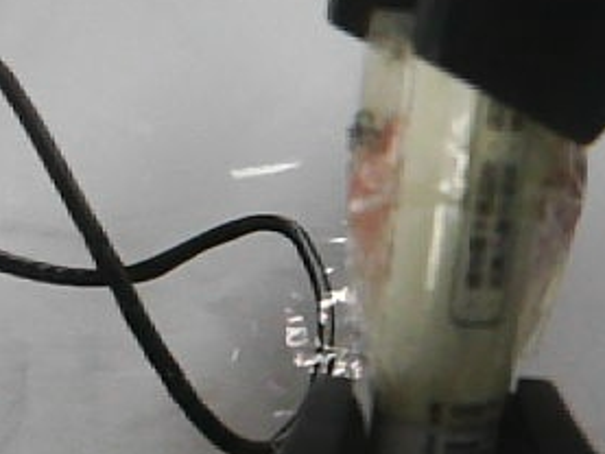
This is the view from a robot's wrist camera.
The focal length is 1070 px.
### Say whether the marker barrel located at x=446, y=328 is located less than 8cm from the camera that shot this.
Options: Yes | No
No

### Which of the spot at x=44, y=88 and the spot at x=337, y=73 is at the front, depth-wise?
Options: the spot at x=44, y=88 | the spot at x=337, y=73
the spot at x=44, y=88

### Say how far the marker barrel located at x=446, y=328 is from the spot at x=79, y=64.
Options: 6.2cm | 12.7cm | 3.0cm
12.7cm

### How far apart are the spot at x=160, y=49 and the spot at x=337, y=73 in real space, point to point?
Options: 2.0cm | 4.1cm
4.1cm

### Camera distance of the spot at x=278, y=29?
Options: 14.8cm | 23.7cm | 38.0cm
23.7cm

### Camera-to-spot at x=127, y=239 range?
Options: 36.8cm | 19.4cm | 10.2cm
19.4cm

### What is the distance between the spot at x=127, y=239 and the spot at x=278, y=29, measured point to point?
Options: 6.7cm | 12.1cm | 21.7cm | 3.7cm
6.7cm

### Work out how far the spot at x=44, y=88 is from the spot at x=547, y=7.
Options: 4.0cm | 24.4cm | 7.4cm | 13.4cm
13.4cm

